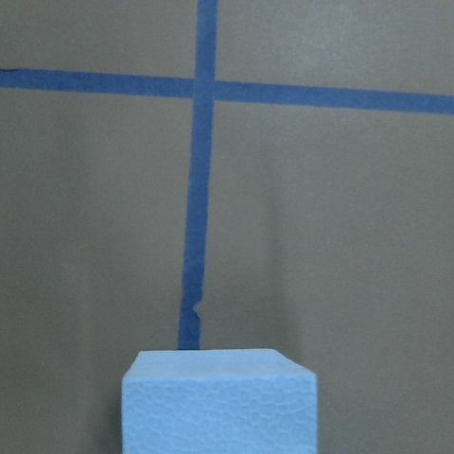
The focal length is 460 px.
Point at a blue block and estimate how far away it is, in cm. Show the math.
Position in the image: (191, 401)
Endpoints: (122, 401), (316, 401)
Span in pixels = 316 - 122 = 194 px
Real span ≈ 5.9 cm
Depth = focal length × real span / span in pixels = 460 × 5.9 / 194 = 14.0 cm
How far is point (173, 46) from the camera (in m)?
0.223
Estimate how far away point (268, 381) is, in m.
0.142
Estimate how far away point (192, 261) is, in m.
0.212
